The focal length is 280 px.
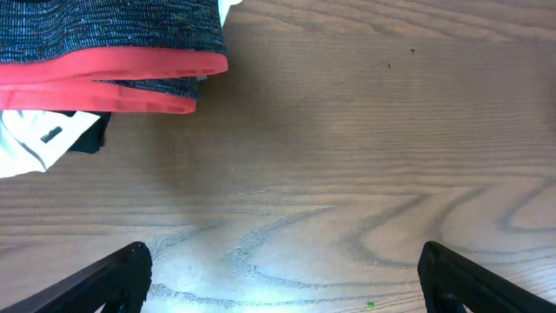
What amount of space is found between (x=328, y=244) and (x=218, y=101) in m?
0.172

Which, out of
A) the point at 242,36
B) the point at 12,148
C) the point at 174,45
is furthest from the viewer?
the point at 242,36

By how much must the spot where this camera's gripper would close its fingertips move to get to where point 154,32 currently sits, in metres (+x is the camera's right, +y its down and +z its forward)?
(-0.062, -0.096, 0.045)

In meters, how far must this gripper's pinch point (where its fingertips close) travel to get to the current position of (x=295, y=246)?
0.177

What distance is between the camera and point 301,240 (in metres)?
0.266

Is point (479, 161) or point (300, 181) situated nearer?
point (300, 181)

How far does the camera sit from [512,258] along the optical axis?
1.050 ft

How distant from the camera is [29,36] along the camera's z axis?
13.2cm

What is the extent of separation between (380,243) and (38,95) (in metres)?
0.294

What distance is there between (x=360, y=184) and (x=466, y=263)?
214 mm

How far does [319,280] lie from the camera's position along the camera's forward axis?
0.266 metres

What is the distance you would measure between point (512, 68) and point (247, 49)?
0.335 meters

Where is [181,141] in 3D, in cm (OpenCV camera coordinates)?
(-8.8, -1.4, 25.1)

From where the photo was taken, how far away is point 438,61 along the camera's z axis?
326 millimetres

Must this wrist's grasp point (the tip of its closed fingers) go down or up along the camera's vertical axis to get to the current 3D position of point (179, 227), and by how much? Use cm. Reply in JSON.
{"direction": "down", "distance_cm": 2.7}

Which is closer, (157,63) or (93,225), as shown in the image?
(157,63)

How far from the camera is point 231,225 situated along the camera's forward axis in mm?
253

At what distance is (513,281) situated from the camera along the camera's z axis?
1.040 ft

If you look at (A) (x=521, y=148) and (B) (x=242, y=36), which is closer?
(B) (x=242, y=36)

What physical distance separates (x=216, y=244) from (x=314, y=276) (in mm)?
96

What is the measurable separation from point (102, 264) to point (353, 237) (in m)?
0.243

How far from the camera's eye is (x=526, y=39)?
0.363 m

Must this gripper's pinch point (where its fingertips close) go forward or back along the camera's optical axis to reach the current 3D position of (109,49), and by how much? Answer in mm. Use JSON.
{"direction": "forward", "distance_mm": 36}

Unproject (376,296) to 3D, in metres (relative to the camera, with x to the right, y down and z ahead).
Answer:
(0.095, 0.138, 0.277)

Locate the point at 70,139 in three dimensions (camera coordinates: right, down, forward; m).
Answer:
(-0.145, -0.012, 0.193)

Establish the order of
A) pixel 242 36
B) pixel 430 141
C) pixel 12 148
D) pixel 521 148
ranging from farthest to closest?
pixel 521 148, pixel 430 141, pixel 242 36, pixel 12 148

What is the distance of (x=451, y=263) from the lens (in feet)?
0.256
